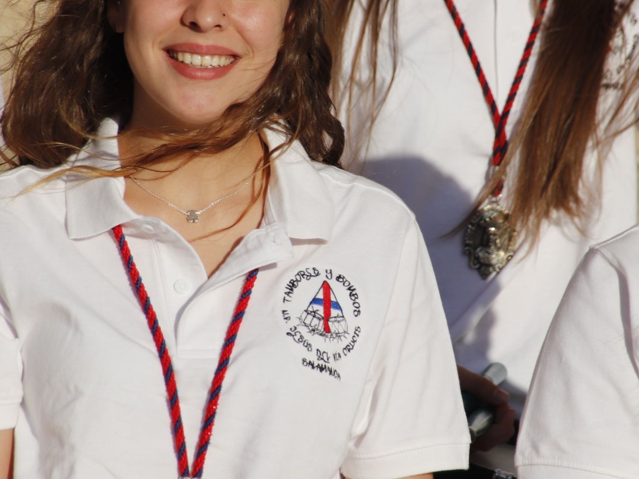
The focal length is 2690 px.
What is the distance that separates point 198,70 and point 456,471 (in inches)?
39.7

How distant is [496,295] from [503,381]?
526mm

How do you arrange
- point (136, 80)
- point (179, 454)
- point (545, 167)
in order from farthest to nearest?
point (545, 167), point (136, 80), point (179, 454)

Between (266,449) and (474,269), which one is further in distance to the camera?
(474,269)

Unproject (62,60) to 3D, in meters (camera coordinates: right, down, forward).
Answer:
(-0.54, -0.38, 5.71)

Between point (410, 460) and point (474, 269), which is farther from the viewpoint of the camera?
point (474, 269)

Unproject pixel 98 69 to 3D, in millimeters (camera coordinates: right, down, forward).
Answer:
(-477, -368, 5806)

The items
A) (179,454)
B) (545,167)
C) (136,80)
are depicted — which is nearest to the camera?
(179,454)

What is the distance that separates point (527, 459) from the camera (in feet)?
16.7

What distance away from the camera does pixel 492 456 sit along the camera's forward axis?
560 cm

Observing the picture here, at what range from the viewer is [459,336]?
6.91 meters

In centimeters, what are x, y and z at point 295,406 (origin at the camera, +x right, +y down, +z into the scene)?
(-4, 30, 493)

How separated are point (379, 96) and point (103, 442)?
261 centimetres

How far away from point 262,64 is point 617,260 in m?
0.83

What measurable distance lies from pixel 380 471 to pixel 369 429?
0.31 feet

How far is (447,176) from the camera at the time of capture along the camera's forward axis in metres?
7.13

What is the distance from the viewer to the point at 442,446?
513 centimetres

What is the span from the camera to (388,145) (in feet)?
23.5

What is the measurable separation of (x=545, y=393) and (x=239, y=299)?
24.5 inches

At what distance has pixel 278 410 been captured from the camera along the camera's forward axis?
16.0 ft

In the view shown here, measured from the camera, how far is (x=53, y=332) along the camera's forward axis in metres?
4.90

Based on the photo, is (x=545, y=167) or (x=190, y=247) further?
(x=545, y=167)

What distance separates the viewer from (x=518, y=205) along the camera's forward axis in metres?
6.99
